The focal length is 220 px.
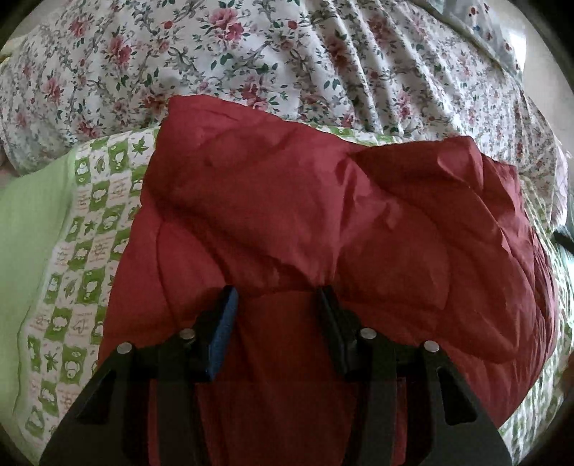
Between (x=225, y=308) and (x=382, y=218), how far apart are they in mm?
108

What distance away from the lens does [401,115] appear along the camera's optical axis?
0.907ft

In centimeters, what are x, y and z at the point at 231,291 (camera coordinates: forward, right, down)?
(10.8, -2.3, 2.9)

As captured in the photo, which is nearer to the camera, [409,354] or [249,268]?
[409,354]

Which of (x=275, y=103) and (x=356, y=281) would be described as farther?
(x=275, y=103)

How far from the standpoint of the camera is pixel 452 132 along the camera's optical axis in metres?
0.280

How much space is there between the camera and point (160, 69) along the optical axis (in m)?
0.183

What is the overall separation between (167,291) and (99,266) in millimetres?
168

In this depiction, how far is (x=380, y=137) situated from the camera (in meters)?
0.294

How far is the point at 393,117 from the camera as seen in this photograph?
280 mm

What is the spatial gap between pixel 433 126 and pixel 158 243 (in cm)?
43.8

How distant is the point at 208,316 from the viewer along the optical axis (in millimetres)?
87

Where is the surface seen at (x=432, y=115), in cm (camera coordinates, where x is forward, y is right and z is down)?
(26.9, 26.9, -20.5)

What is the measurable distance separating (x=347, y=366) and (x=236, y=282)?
73mm

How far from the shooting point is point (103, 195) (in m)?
0.246

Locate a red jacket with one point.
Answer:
[323,222]

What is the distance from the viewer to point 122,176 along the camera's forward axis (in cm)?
25.2

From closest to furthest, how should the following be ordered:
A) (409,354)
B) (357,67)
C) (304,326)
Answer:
(409,354)
(304,326)
(357,67)
